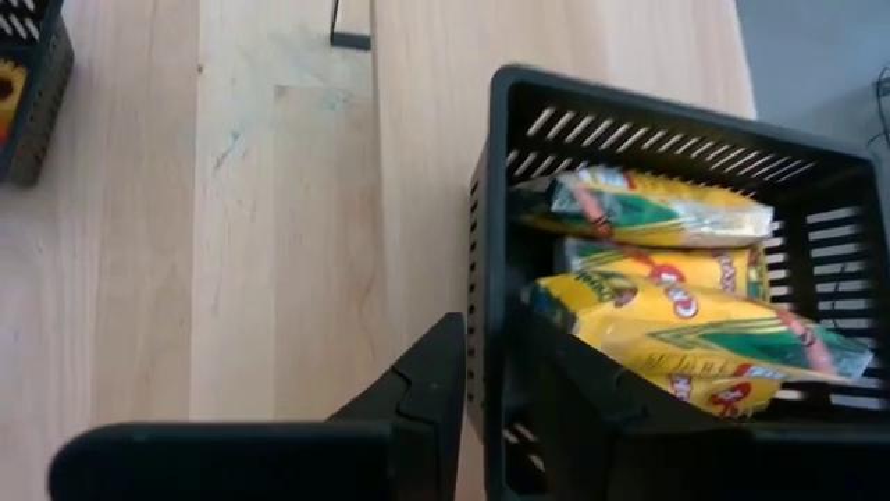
Q1. Does the TCP fall short of the black basket near (x=566, y=124) after 3 in along its heading?
(A) No
(B) Yes
A1. (A) No

Q2. How far to the left or right of where the gripper is pointing is the black basket near (x=566, y=124)?
(A) 1.0 in left
(B) 1.0 in right
A2. (B) 1.0 in right

